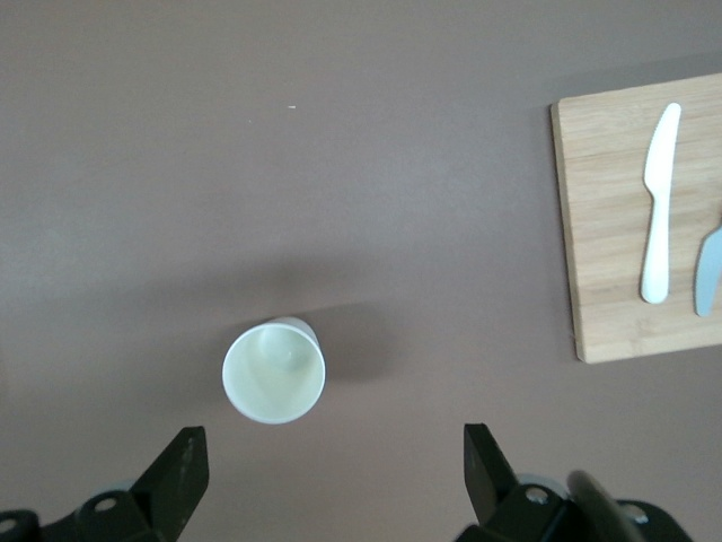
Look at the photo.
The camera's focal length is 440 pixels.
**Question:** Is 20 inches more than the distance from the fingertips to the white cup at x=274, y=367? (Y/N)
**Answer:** Y.

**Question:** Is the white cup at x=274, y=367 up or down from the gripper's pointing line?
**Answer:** Down.

